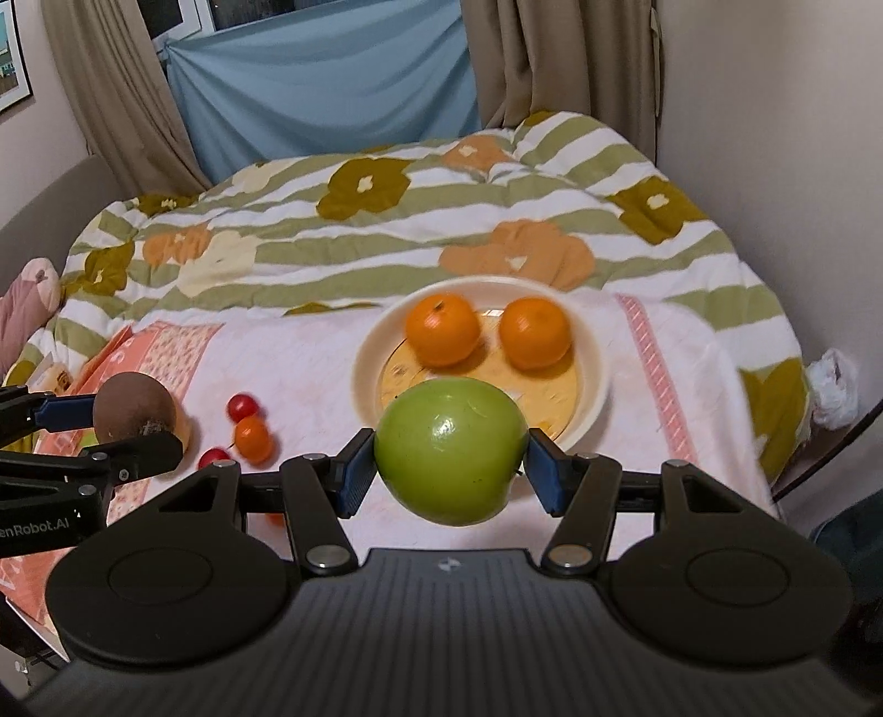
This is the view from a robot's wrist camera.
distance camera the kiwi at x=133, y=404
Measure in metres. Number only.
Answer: 0.15
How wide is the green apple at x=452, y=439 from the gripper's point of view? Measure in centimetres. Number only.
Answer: 4
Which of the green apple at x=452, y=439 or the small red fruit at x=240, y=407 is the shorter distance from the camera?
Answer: green apple
